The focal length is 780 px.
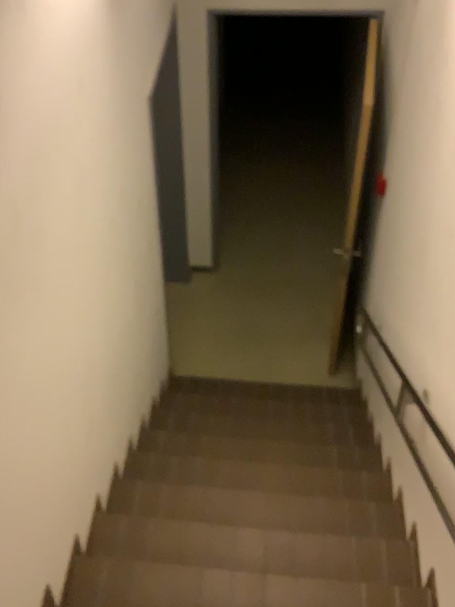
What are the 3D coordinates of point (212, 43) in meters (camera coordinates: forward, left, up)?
(4.73, 0.09, 1.58)

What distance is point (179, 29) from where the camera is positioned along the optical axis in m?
4.48

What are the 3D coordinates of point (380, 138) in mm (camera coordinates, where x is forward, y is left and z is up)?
(4455, -867, 936)

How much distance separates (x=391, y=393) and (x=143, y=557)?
1.38 m

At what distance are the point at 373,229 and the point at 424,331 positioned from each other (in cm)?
171

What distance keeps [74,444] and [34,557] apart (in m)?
0.47

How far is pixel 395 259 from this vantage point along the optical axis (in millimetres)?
3824

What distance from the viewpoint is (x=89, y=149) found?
2.53 metres

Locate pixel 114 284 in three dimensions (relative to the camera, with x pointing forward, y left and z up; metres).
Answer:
(2.99, 0.43, 0.07)

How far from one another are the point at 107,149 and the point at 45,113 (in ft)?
2.31

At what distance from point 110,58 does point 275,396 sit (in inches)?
94.1

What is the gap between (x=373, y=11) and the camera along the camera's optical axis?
14.4 ft

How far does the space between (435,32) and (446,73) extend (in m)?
0.34

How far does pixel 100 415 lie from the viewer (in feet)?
9.58

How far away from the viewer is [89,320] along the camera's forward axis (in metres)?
2.64

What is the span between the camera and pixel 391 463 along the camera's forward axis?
347 centimetres

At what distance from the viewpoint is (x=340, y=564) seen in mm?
2776

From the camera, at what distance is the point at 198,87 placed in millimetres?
4690
